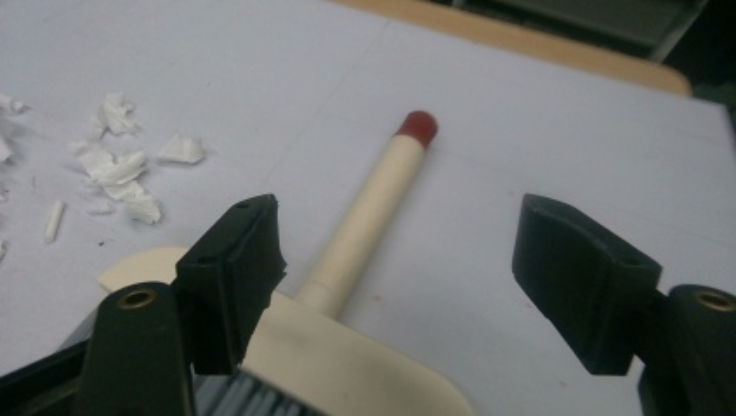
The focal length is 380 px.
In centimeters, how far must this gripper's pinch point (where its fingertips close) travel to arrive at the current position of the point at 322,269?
7.9

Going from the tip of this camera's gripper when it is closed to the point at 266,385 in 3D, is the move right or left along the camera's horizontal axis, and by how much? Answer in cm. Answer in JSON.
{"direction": "left", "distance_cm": 4.6}

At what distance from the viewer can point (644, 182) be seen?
0.813 feet

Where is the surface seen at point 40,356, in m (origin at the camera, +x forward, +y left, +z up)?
(0.150, 0.130, -0.059)

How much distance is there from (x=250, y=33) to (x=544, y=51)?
0.28 metres

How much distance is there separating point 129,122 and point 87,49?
3.84 inches

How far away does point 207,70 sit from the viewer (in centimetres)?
27.6

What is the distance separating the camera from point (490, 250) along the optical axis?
20.3cm

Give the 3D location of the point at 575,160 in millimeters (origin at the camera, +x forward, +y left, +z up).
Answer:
(255, -141, 32)

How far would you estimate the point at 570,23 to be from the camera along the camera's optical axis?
1.43 meters

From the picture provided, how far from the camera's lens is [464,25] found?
386mm

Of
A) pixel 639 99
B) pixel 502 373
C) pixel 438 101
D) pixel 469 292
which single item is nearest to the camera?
pixel 502 373

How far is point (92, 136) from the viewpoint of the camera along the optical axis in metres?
0.23

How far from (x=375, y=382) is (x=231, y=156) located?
6.11 inches

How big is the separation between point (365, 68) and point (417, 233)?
15.6 cm

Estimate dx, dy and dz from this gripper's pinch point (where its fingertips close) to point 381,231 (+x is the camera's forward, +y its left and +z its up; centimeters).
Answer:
(8.9, 0.2, -0.6)

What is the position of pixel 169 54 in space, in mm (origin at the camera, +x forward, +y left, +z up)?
(283, 150, 116)

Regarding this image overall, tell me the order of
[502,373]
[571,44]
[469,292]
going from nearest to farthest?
[502,373], [469,292], [571,44]

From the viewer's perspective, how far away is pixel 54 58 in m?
0.27

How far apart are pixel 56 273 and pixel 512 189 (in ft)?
0.80

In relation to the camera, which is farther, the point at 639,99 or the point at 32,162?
the point at 639,99

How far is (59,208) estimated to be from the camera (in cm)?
19.2

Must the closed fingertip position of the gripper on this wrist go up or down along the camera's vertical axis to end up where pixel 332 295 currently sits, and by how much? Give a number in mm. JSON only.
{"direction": "down", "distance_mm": 34}

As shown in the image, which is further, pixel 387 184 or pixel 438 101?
pixel 438 101

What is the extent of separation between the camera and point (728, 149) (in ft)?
0.91

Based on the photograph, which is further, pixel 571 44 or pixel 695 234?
pixel 571 44
